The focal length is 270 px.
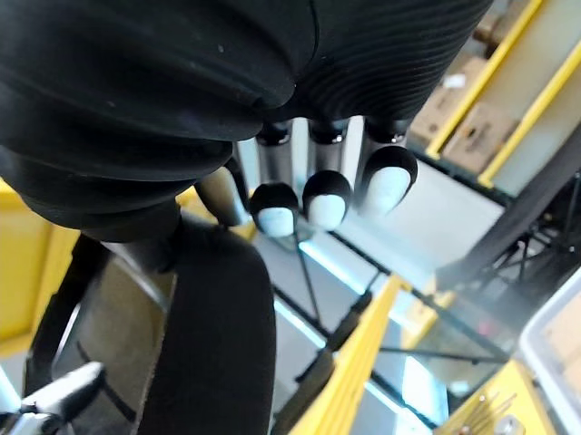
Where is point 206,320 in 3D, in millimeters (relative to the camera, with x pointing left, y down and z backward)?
(31, 37, -110)

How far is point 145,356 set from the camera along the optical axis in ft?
0.619

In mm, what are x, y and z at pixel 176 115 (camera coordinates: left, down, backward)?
(19, -20, -48)

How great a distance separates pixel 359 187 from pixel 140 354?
186 millimetres

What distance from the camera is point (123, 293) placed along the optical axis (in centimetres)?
20.8

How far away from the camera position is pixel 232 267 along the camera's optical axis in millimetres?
116

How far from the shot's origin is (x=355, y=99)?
78 millimetres

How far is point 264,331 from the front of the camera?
119 millimetres

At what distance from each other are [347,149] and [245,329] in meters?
0.088

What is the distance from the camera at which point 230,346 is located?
4.45 inches

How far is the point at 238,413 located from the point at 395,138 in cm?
11.8

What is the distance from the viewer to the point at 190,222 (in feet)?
0.377

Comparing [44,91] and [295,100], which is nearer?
[44,91]

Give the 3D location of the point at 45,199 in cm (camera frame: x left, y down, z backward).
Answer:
(4.8, -0.6, -5.6)

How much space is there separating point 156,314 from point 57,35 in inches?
6.84

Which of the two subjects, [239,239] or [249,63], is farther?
[239,239]

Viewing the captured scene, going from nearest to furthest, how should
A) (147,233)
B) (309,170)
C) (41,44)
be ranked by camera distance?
(41,44), (147,233), (309,170)

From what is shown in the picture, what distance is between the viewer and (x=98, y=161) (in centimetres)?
4.8

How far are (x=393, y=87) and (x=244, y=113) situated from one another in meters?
0.043

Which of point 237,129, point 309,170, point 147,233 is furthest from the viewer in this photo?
point 309,170

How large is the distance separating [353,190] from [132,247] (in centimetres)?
9.1

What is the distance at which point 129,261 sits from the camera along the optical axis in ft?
0.333

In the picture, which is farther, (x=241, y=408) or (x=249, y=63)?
(x=241, y=408)
